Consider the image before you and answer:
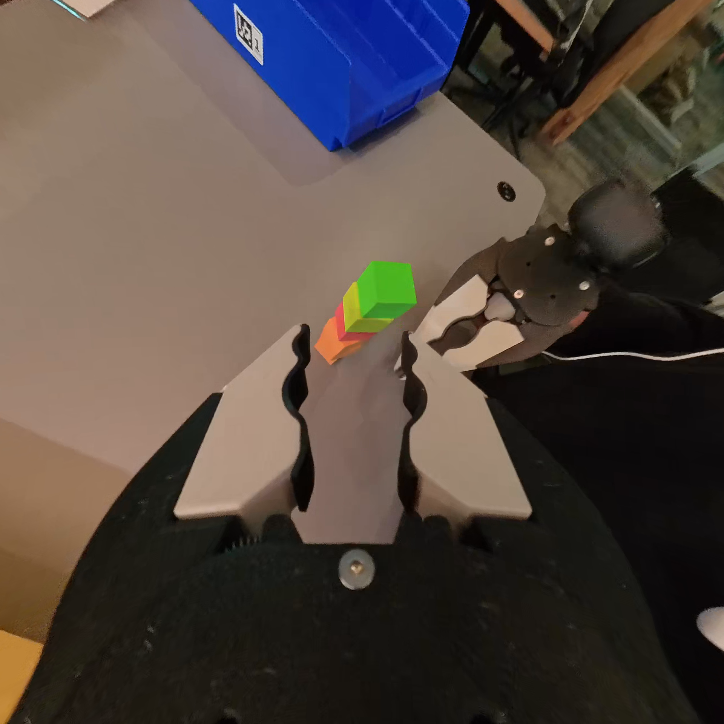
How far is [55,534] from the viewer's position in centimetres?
21.1

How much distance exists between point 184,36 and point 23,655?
21.83 inches

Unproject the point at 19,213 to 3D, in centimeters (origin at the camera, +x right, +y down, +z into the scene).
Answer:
(-27.8, -12.0, 24.7)

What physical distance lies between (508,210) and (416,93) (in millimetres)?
200

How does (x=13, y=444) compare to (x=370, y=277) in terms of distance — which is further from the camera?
(x=13, y=444)

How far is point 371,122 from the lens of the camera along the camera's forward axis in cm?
34.4

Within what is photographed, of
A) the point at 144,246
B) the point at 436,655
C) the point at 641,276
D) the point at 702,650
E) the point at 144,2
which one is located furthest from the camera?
the point at 641,276

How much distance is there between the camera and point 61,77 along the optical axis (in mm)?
282

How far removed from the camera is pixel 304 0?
0.412m

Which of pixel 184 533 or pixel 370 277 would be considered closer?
pixel 184 533

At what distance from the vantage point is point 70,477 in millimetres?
221

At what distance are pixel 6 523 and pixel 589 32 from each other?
2.330 m

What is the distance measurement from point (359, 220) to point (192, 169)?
177 millimetres

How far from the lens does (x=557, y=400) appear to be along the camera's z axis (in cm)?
28.6

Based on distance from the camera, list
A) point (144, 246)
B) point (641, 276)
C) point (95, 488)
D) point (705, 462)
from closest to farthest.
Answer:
point (705, 462) < point (95, 488) < point (144, 246) < point (641, 276)

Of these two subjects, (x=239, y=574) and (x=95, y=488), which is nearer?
(x=239, y=574)

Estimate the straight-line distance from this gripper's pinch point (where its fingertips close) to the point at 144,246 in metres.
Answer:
0.246

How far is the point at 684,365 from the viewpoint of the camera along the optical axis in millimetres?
250

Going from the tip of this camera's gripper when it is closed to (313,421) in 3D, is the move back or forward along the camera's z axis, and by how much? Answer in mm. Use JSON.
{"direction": "forward", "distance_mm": 136}

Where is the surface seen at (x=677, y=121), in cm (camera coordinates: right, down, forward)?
(326.1, -248.8, 314.4)

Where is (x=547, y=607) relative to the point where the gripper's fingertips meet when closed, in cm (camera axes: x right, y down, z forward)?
(2.8, 5.2, -10.7)

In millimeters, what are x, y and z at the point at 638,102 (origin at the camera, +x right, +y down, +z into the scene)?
(2674, -2510, 2932)

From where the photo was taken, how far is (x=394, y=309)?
0.182 metres

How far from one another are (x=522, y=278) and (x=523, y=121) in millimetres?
2714

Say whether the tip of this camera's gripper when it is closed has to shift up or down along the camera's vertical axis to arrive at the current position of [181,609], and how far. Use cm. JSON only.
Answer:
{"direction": "down", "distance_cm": 5.2}

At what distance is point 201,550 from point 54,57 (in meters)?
0.469

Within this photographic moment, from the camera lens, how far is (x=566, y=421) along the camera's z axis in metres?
0.268
